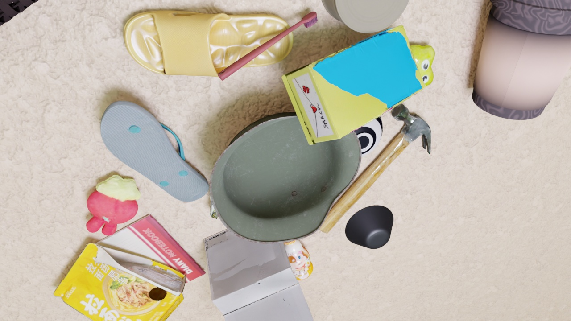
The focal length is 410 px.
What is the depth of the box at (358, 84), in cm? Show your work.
Opposite edges: (296, 113), (434, 52)
True span across the view ≈ 24.1 cm
Apparent span = sqrt((434 - 296)^2 + (113 - 52)^2) = 151 px
Depth = focal length * true span / apparent span = 410 * 24.1 / 151 = 65.4 cm
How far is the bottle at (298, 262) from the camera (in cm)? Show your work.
Opposite edges: (292, 240), (305, 279)
True span across the view ≈ 9.4 cm
Apparent span = sqrt((305 - 292)^2 + (279 - 240)^2) = 41 px
Depth = focal length * true span / apparent span = 410 * 9.4 / 41 = 94.0 cm
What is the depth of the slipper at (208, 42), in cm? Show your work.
Opposite edges: (123, 39), (292, 46)
True span across the view ≈ 26.3 cm
Apparent span = sqrt((292 - 123)^2 + (46 - 39)^2) = 169 px
Depth = focal length * true span / apparent span = 410 * 26.3 / 169 = 63.8 cm
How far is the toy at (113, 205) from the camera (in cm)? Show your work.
Opposite edges: (112, 175), (112, 234)
True span across the view ≈ 11.2 cm
Apparent span = 234 - 175 = 59 px
Depth = focal length * true span / apparent span = 410 * 11.2 / 59 = 77.8 cm
